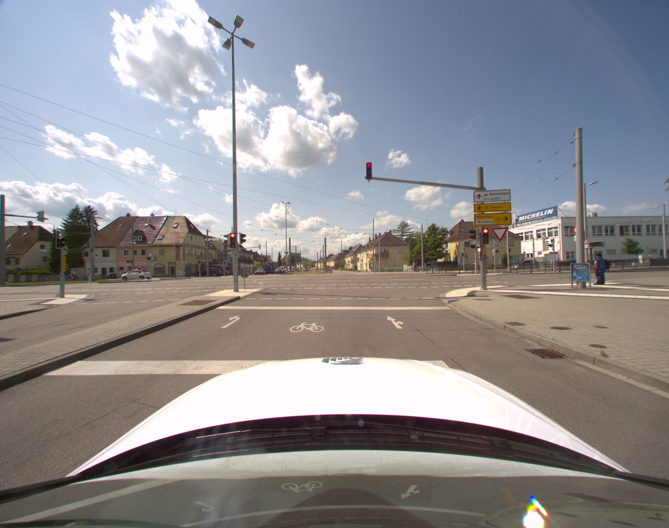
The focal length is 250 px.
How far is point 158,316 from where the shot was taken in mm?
6686

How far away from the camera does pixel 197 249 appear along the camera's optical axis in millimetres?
54096

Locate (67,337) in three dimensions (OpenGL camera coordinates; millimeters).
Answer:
(-5235, -1429, -4817)

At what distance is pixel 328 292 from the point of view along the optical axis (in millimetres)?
13205

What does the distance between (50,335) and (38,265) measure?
68778mm

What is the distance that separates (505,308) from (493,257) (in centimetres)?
4819

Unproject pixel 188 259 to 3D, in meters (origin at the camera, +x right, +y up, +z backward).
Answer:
(-30.54, 0.63, -50.72)

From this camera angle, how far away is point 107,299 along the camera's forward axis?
12.4m

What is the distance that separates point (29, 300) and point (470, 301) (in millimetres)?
19898

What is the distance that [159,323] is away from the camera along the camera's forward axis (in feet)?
19.9

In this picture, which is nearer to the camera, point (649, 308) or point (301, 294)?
point (649, 308)

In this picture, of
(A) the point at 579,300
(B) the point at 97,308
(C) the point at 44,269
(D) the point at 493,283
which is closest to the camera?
(A) the point at 579,300

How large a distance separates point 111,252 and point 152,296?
4851cm

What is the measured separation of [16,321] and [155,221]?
54105 millimetres

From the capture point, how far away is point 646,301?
7.86 metres

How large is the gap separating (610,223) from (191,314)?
245 feet

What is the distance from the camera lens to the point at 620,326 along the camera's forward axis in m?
5.22

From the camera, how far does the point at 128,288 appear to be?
18586 mm

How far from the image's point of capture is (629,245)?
47266mm

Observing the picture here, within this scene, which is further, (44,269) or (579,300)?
(44,269)

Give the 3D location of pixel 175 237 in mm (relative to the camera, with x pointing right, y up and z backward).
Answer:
(-32353, 4820, -49519)

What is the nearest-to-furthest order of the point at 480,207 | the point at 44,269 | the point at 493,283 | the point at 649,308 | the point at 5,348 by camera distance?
the point at 5,348 → the point at 649,308 → the point at 480,207 → the point at 493,283 → the point at 44,269

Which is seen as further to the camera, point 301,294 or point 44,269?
point 44,269
